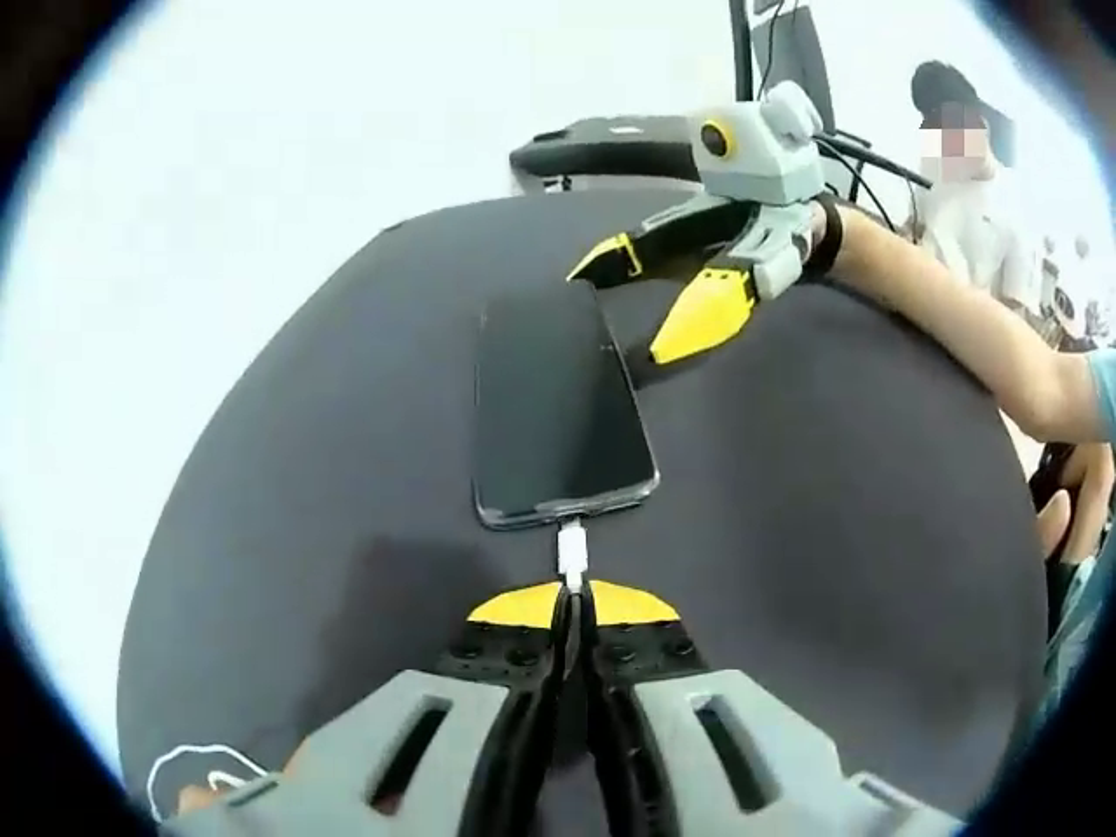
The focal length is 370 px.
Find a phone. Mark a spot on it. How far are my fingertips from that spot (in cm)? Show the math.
Where the fingertips would meet: pixel (558, 563), depth ≈ 12.4 cm
Phone: pixel (564, 449), depth ≈ 15.9 cm
Forward = object depth − fingertip depth = 15.9 − 12.4 = 3.5 cm
Right of the fingertips ≈ 0.2 cm
Down from the fingertips ≈ -3.8 cm
Straight-line distance = √(forward² + right² + down²) = √(3.5² + 0.2² + (-3.8)²) = 5.2 cm
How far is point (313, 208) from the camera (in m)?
0.333
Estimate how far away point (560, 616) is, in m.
0.094
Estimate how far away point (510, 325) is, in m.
0.222
